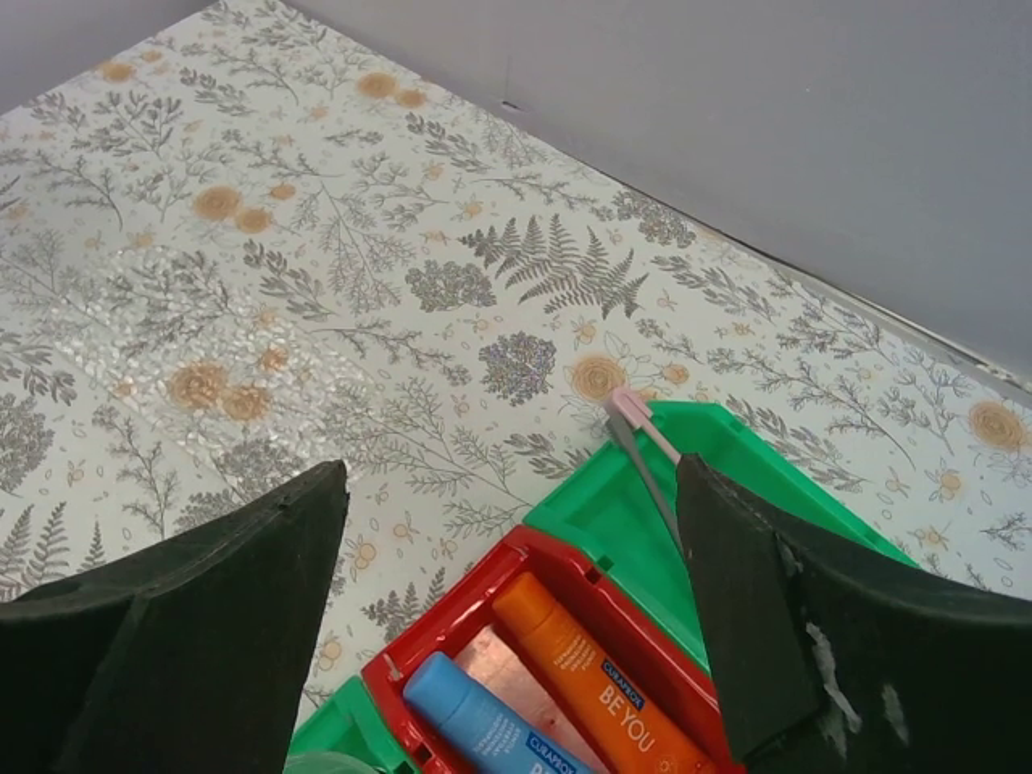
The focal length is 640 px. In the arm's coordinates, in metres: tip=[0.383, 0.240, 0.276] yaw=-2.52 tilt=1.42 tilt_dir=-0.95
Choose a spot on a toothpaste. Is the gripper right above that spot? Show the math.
Toothpaste: pixel (470, 716)
Spot straight below the gripper: (503, 656)
Error right in the picture ~ -0.016 m
Error up in the picture ~ -0.036 m
Picture right, in the arm's axes = (cos(yaw), sin(yaw)) = (cos(-2.52), sin(-2.52)) = (-0.813, -0.582)
Picture up, in the arm's axes = (-sin(yaw), cos(yaw)) = (0.582, -0.813)
Move = error right * picture right + error up * picture up = -0.016 * (-0.813, -0.582) + (-0.036) * (0.582, -0.813) = (-0.008, 0.039) m
Target = tip + move = (0.383, 0.240) + (-0.008, 0.039) = (0.375, 0.279) m
Length of the move = sqrt((-0.008)**2 + 0.039**2) = 0.040 m
Lined up (within 0.02 m)? 0.040 >= 0.02, so no
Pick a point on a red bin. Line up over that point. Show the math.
Red bin: pixel (453, 613)
Spot straight below the gripper: (503, 656)
Error right in the picture ~ -0.028 m
Error up in the picture ~ 0.016 m
Picture right, in the arm's axes = (cos(yaw), sin(yaw)) = (cos(-2.52), sin(-2.52)) = (-0.813, -0.582)
Picture up, in the arm's axes = (-sin(yaw), cos(yaw)) = (0.582, -0.813)
Move = error right * picture right + error up * picture up = -0.028 * (-0.813, -0.582) + 0.016 * (0.582, -0.813) = (0.032, 0.003) m
Target = tip + move = (0.383, 0.240) + (0.032, 0.003) = (0.415, 0.243) m
Length of the move = sqrt(0.032**2 + 0.003**2) = 0.032 m
Lined up already (within 0.02 m)? 0.032 >= 0.02, so no
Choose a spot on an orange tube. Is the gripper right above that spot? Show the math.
Orange tube: pixel (589, 679)
Spot straight below the gripper: (503, 656)
Error right in the picture ~ 0.043 m
Error up in the picture ~ -0.017 m
Picture right, in the arm's axes = (cos(yaw), sin(yaw)) = (cos(-2.52), sin(-2.52)) = (-0.813, -0.582)
Picture up, in the arm's axes = (-sin(yaw), cos(yaw)) = (0.582, -0.813)
Move = error right * picture right + error up * picture up = 0.043 * (-0.813, -0.582) + (-0.017) * (0.582, -0.813) = (-0.045, -0.011) m
Target = tip + move = (0.383, 0.240) + (-0.045, -0.011) = (0.338, 0.229) m
Length of the move = sqrt((-0.045)**2 + (-0.011)**2) = 0.046 m
Lined up (within 0.02 m)? 0.046 >= 0.02, so no
